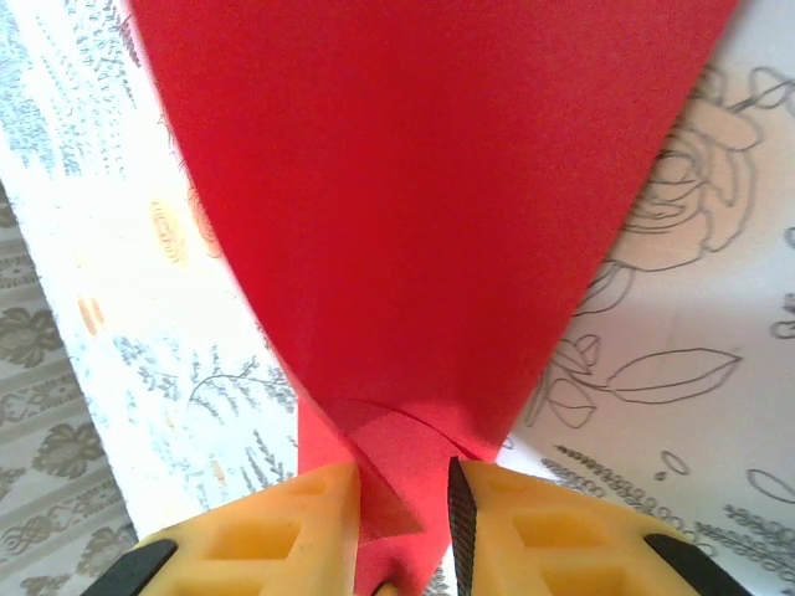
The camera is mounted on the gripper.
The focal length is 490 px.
- the sheet seen at (661, 409) lateral offset from the fingertips (cm): 4.1 to the right
- shift to point the jaws at the red paper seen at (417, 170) (cm): 0.2 to the right, 5.8 up
- gripper-frame up/down to the sheet seen at (661, 409) (cm): 2.2 up
- the red paper axial distance ahead of gripper (cm): 0.8
